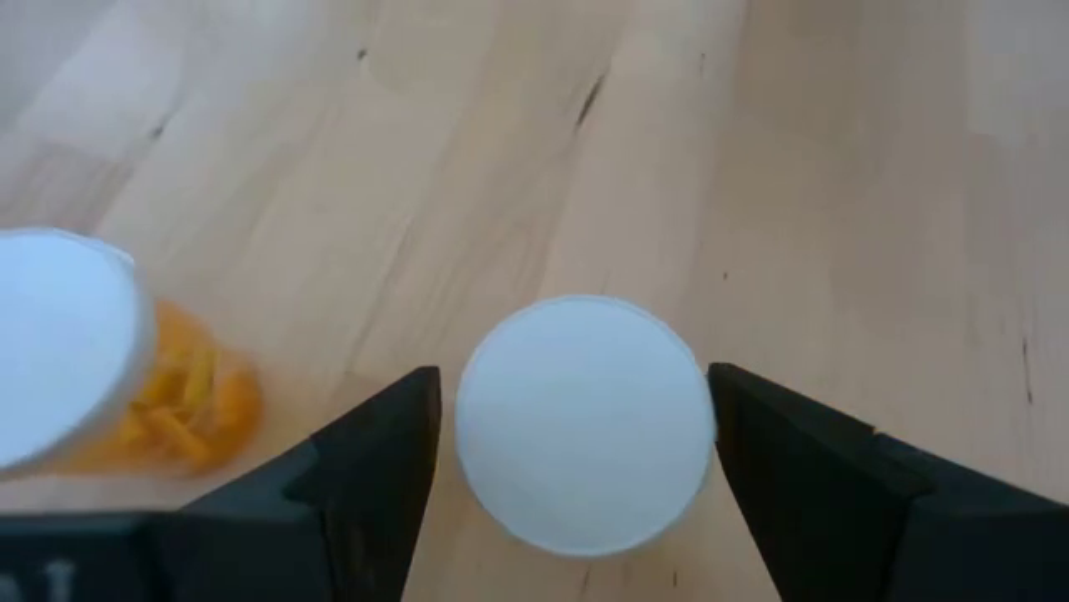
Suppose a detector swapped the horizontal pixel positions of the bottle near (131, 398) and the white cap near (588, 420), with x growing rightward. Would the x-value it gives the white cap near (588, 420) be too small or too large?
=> too small
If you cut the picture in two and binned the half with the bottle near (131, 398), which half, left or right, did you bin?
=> left
